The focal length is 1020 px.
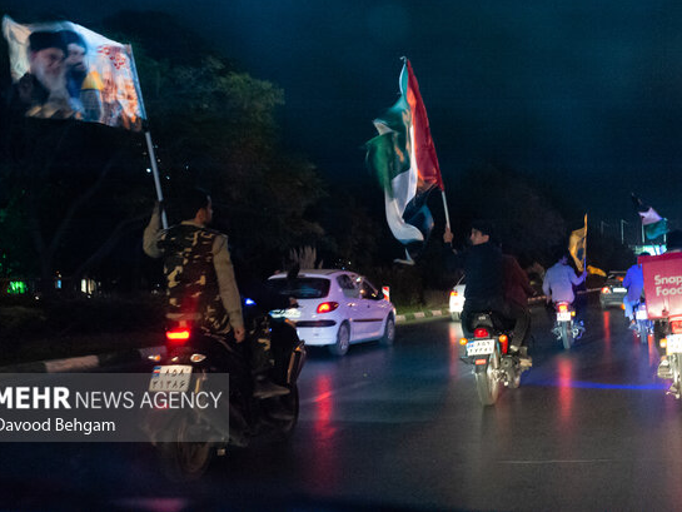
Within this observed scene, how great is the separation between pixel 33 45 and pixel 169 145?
44.3 feet

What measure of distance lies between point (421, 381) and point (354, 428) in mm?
4010

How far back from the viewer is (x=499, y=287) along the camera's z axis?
10.2 meters

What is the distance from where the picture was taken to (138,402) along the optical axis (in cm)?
1054

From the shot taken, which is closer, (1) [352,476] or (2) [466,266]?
(1) [352,476]

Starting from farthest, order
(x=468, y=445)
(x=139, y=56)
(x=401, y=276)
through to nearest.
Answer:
(x=401, y=276)
(x=139, y=56)
(x=468, y=445)

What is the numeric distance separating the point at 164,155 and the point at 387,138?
1324 cm

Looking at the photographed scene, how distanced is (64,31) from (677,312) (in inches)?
359

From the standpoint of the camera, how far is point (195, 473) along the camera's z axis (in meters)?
6.85

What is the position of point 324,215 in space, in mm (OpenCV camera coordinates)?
(-858, -2112, 53561)

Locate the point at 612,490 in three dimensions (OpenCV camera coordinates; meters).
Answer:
(1.68, 1.45, 6.30)

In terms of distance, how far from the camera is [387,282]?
36472 millimetres

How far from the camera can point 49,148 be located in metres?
29.1

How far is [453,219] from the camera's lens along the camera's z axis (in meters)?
67.1

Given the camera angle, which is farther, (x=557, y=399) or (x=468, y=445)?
(x=557, y=399)

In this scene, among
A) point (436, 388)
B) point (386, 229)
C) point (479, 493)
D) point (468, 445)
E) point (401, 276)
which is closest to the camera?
point (479, 493)

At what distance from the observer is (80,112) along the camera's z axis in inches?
552

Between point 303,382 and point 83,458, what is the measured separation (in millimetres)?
5517

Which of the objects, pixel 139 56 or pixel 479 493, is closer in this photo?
pixel 479 493

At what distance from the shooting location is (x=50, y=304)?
2057 centimetres

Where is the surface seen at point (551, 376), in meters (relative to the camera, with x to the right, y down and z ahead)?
(2.74, 1.57, 13.26)

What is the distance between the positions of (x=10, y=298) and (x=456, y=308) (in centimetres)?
1314

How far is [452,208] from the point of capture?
224 ft
